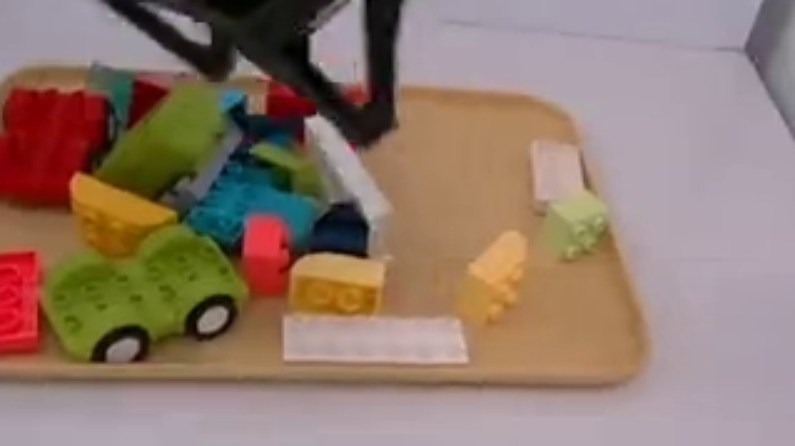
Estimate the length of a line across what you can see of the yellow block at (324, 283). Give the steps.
True size ≈ 4.8 cm
Edge pixels: (290, 282), (382, 287)
Size in pixels = √((382 - 290)² + (287 - 282)²) = 92 px
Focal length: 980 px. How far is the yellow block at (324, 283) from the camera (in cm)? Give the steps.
Depth = focal length · true size / size in pixels = 980 · 4.8 / 92 = 51.1 cm
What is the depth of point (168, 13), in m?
0.398
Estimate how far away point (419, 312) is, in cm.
54.3
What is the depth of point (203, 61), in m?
0.397
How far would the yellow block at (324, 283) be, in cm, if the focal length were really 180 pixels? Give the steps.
Depth = focal length · true size / size in pixels = 180 · 4.8 / 92 = 9.4 cm
